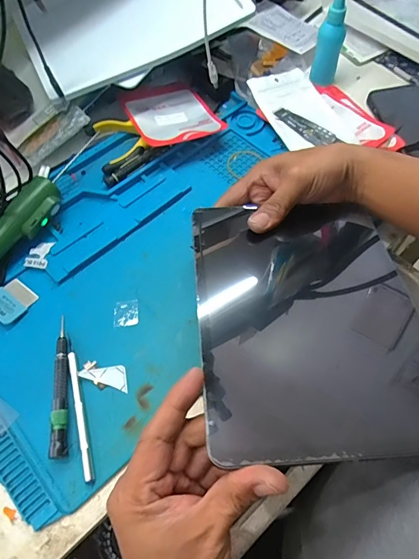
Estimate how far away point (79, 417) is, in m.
0.343
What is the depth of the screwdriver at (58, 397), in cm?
35.7
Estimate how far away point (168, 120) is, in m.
0.504
